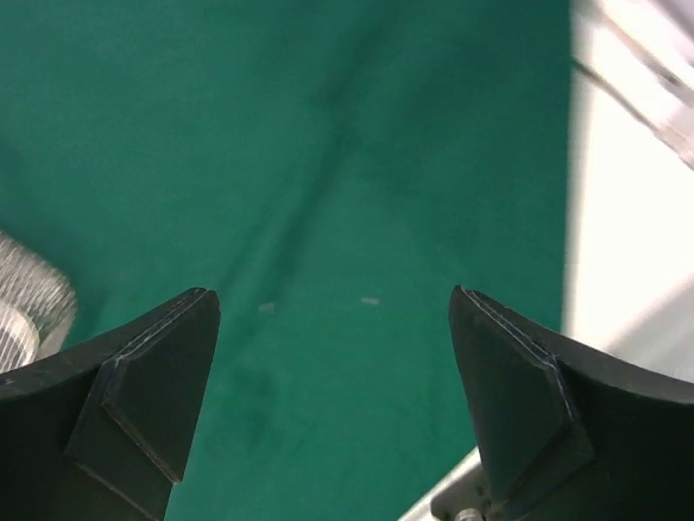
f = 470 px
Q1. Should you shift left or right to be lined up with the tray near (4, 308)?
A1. left

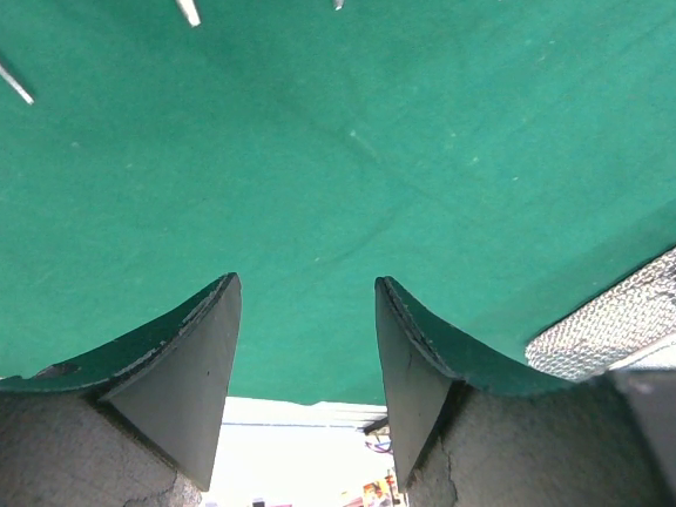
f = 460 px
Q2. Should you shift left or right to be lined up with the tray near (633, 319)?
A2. right

